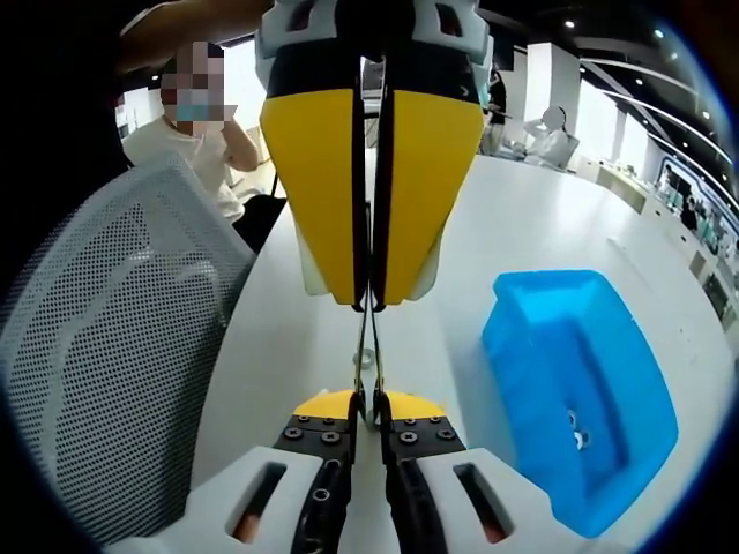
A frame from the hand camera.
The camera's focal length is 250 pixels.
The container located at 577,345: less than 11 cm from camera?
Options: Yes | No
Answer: No
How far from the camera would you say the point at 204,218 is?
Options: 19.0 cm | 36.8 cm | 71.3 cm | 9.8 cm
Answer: 19.0 cm
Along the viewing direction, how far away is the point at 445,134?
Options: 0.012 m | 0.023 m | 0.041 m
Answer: 0.041 m
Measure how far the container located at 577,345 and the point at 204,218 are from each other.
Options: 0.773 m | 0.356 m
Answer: 0.356 m
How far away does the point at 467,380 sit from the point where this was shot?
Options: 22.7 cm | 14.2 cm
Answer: 14.2 cm
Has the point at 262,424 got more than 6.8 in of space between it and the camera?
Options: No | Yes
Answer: No
